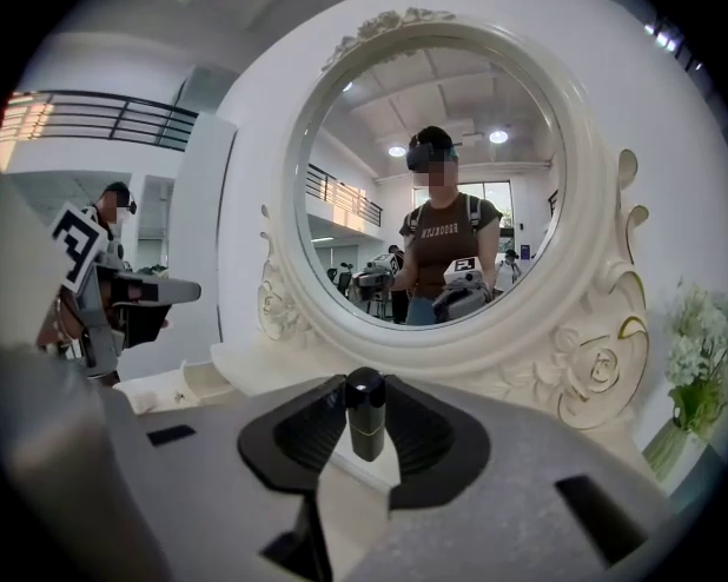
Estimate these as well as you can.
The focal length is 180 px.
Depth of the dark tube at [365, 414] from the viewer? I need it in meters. 0.099 meters
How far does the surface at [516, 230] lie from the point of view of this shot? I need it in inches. 150.6 inches
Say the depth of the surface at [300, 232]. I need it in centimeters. 32.5 centimeters
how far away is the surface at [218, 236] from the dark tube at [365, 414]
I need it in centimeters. 107.3 centimeters
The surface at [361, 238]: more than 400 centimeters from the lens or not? Yes
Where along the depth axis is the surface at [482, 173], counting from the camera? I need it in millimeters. 4035 millimeters
